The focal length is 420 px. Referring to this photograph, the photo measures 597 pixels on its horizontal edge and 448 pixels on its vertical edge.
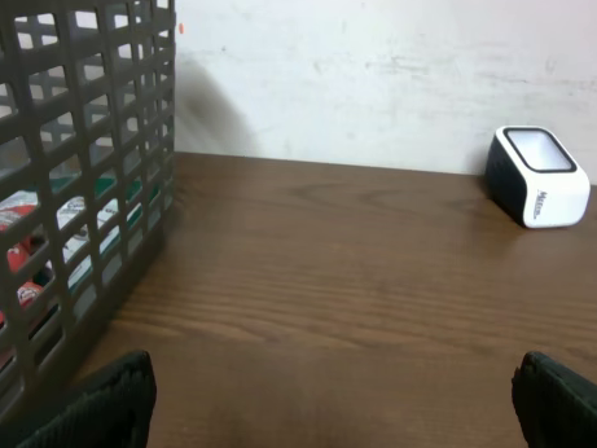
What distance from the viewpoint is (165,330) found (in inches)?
13.02

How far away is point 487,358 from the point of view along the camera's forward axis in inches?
12.22

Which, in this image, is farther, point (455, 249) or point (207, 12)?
point (207, 12)

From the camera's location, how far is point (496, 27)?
507 mm

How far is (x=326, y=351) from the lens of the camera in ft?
1.033

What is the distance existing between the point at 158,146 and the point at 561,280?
0.398 meters

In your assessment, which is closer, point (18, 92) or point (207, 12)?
point (18, 92)

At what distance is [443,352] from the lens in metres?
0.315

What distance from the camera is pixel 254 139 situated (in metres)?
0.617

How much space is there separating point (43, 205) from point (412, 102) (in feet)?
1.565

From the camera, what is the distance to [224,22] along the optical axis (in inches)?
21.34

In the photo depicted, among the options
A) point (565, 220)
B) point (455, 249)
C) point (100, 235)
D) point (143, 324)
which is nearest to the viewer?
point (100, 235)

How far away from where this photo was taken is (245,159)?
24.34 inches

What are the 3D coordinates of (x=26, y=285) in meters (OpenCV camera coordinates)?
(-0.139, 0.032, 0.226)

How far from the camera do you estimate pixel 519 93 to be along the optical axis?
54.4 centimetres

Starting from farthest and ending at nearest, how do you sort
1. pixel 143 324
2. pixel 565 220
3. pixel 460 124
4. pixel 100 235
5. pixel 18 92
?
pixel 460 124, pixel 565 220, pixel 143 324, pixel 100 235, pixel 18 92

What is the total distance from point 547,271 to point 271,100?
405 mm

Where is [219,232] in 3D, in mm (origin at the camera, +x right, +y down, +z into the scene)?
(-82, 9, 450)

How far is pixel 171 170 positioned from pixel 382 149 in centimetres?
31.4

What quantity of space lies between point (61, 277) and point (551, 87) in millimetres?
592

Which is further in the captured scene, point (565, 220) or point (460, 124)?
point (460, 124)

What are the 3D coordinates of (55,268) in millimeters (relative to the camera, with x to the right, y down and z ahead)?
(-128, 24, 232)

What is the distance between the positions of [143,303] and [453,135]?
45.8cm
